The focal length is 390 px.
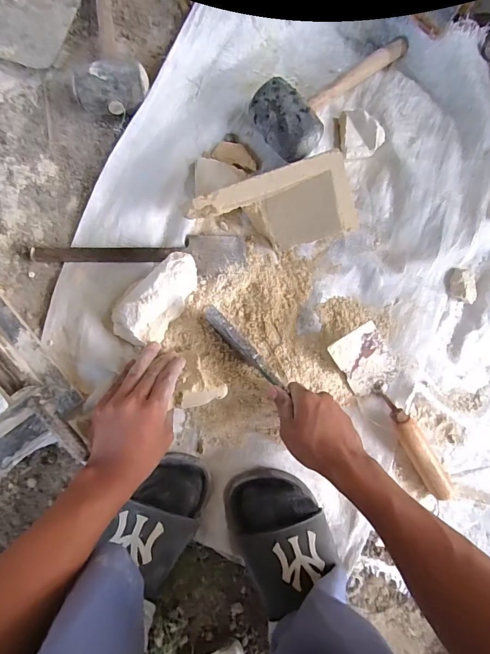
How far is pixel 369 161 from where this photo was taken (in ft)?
1.91

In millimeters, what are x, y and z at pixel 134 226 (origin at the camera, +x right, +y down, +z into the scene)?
(-151, -136, 528)

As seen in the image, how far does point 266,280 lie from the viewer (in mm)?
543

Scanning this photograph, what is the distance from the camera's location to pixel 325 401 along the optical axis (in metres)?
0.46

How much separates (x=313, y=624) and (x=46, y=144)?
0.64 meters

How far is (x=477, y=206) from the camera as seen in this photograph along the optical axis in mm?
574

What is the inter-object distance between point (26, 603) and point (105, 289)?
0.34 m

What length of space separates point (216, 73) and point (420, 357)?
50.3 centimetres

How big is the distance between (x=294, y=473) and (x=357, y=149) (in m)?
0.47

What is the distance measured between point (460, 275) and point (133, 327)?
0.46 metres

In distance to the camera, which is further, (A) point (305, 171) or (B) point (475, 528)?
(B) point (475, 528)

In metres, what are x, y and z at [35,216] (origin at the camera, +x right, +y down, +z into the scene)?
(-0.282, -0.148, 0.521)

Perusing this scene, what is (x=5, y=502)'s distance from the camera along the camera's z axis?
19.14 inches

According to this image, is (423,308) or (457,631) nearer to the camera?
(457,631)

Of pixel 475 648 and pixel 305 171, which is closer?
pixel 475 648

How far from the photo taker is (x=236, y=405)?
0.53 m

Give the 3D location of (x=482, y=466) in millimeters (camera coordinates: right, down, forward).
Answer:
(336, 197, 547)

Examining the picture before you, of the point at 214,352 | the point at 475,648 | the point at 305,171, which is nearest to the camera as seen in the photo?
the point at 475,648

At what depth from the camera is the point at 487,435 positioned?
553mm

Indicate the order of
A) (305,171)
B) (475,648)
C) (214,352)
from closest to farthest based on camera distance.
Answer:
(475,648), (305,171), (214,352)

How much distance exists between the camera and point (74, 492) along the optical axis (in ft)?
1.26

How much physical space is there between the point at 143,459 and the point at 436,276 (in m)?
0.47

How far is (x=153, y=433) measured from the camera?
41.7 centimetres
